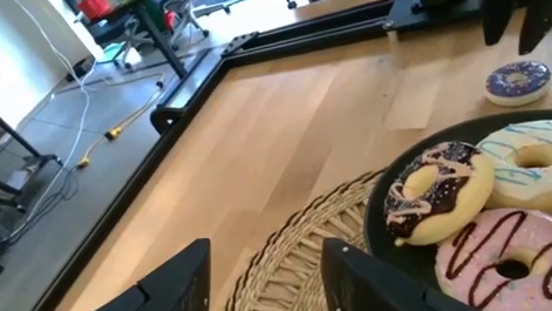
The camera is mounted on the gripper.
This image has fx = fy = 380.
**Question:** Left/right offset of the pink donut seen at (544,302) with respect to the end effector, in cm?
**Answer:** Right by 16.3 cm

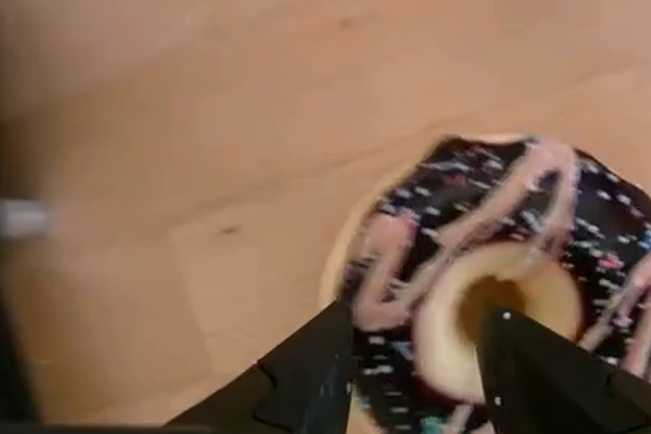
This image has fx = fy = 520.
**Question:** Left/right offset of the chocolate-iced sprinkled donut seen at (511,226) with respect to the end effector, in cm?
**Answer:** Right by 2.4 cm

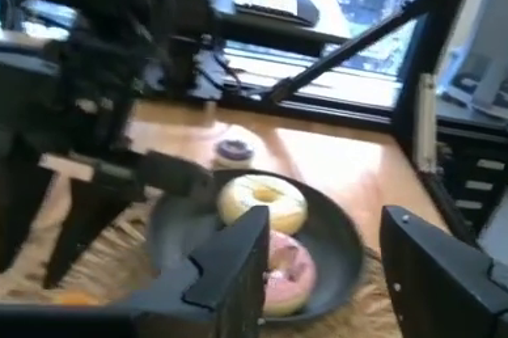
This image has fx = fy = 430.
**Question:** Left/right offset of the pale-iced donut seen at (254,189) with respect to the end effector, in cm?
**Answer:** Left by 3.7 cm

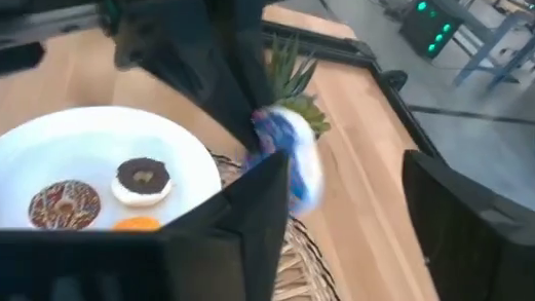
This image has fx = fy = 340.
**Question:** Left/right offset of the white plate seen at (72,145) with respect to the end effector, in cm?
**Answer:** Left by 24.1 cm

